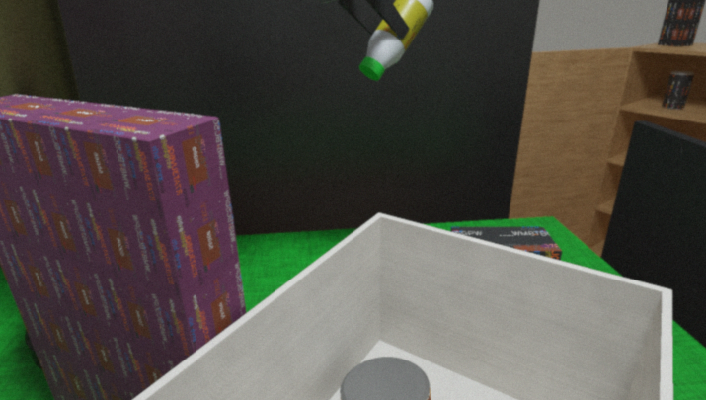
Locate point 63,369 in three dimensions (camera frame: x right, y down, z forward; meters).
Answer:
(-0.260, 0.152, 0.394)

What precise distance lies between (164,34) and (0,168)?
1.939ft

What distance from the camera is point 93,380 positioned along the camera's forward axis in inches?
14.76

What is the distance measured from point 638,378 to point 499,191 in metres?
0.696

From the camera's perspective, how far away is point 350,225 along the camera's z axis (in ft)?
3.339

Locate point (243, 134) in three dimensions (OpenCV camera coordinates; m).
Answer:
(-0.226, -0.135, 0.905)

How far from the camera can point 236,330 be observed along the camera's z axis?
0.310m

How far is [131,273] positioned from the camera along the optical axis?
0.933ft

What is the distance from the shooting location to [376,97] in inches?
35.49

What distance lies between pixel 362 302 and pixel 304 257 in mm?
258

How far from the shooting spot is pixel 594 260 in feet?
2.276

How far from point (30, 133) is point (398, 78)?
2.340 feet

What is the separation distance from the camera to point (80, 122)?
0.265m

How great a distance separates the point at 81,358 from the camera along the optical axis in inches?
14.48

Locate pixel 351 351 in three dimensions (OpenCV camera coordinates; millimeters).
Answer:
(-2, 162, 474)

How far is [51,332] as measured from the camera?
14.73 inches
